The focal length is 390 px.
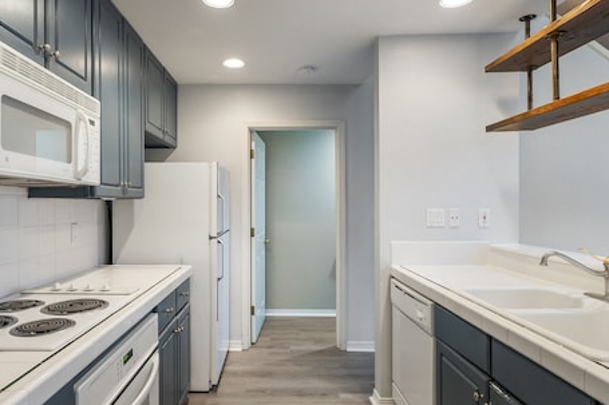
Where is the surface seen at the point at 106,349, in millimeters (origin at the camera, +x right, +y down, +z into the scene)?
(-664, 493, 1242)

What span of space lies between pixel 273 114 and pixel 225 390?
89.6 inches

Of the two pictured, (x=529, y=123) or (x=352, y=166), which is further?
(x=352, y=166)

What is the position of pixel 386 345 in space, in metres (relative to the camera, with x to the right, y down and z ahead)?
(0.52, 0.93, 2.56)

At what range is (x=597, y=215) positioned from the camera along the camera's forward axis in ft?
10.3

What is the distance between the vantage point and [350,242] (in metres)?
3.48

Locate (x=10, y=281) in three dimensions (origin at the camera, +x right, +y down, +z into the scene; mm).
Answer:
(-1319, 354, 1632)

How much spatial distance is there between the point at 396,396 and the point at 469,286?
0.96 meters

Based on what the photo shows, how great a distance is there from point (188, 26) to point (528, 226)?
2.86m

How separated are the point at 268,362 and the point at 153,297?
173 centimetres

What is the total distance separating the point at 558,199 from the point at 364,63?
5.89 feet

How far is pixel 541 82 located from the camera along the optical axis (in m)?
3.01

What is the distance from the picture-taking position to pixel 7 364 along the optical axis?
0.94 metres

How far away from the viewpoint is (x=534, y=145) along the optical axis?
3.12m

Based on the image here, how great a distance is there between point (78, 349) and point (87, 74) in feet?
4.20

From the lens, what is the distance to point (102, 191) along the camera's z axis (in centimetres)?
189

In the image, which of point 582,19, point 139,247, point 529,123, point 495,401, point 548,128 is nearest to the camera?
point 495,401

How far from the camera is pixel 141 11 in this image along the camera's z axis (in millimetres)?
2141

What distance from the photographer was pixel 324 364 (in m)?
3.20

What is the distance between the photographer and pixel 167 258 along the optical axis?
263cm

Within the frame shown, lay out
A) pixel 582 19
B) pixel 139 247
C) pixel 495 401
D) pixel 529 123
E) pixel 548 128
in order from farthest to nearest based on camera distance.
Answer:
pixel 548 128 > pixel 139 247 > pixel 529 123 > pixel 582 19 > pixel 495 401

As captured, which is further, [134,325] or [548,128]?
[548,128]

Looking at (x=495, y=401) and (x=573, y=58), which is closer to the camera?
(x=495, y=401)
